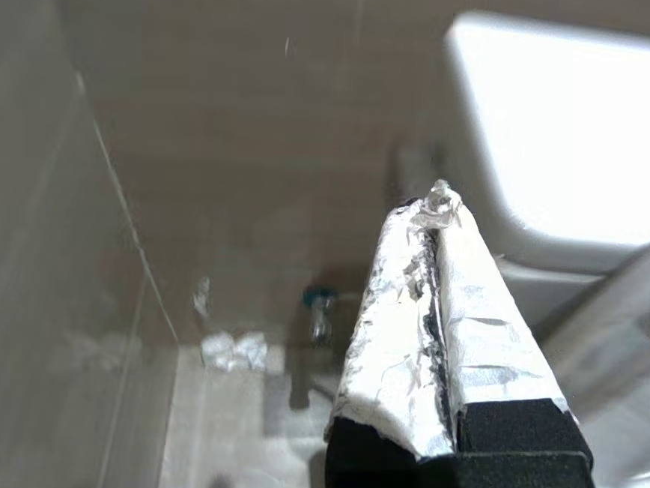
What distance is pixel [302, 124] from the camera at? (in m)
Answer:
It's roughly 0.578 m from the lens.
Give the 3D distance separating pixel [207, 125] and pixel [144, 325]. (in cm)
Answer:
Around 36.1 cm.
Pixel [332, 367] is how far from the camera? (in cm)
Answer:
That's 99.1 cm.
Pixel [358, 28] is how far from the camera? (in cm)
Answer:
I'd estimate 47.9 cm.
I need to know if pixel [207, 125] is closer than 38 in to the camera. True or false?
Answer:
true
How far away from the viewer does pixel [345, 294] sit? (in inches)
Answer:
Approximately 32.4 in.
